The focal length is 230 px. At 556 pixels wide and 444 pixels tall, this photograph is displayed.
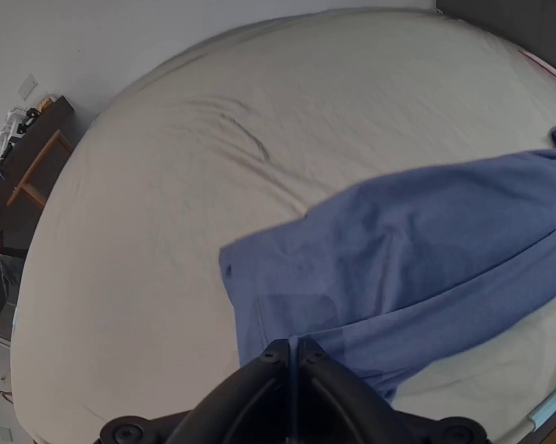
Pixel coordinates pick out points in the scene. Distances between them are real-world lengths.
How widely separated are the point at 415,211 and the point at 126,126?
68.9 cm

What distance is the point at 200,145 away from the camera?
321 mm

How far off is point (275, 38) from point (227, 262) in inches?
31.17

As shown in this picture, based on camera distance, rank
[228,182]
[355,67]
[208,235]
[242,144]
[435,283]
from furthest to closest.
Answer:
[355,67] > [242,144] > [228,182] > [208,235] > [435,283]

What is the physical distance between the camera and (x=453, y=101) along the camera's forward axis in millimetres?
253

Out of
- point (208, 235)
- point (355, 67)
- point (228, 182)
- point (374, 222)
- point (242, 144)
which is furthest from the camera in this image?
point (355, 67)

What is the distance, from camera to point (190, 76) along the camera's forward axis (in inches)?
23.33

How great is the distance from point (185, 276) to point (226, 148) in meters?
0.175

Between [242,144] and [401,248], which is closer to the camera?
[401,248]

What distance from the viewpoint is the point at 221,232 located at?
0.220m

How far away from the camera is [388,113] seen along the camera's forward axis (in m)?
0.262

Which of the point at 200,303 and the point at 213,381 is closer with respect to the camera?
the point at 213,381

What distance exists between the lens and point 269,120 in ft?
1.015

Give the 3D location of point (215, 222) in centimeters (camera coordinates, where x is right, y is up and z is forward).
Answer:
(-6.3, 0.0, 22.9)

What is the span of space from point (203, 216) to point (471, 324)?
0.263m

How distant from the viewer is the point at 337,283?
0.153 metres

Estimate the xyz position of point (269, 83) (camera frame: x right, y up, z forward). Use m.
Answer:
(-0.019, 0.263, 0.390)

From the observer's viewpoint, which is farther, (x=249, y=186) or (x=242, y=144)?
(x=242, y=144)

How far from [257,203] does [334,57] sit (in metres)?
0.406

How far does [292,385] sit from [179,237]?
0.196m

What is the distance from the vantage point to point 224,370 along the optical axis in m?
0.150

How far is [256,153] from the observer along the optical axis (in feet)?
0.893

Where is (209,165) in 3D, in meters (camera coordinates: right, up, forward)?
(-0.088, 0.073, 0.286)
